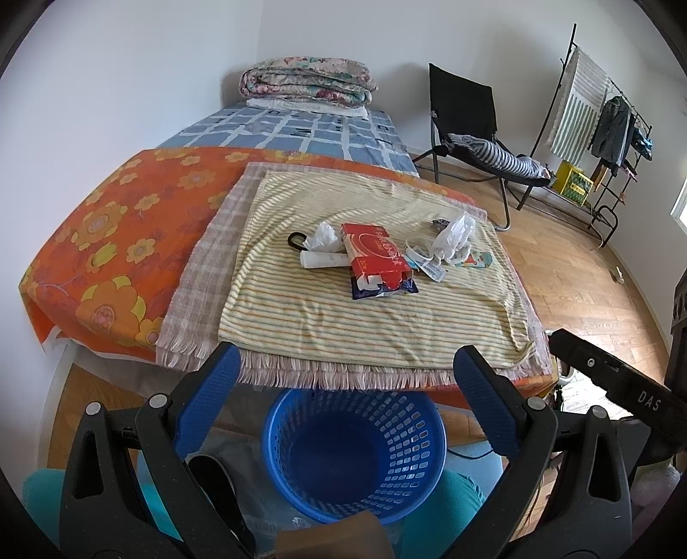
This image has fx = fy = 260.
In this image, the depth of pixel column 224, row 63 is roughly 1019 millimeters.
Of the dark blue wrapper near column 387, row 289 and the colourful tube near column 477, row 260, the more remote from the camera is the colourful tube.
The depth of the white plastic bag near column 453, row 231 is 414 millimeters.
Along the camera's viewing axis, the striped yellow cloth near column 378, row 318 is 371 millimeters out.
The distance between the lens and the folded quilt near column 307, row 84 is 1163 millimeters.
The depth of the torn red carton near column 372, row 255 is 390 millimeters.
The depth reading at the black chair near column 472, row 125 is 1414 millimeters.
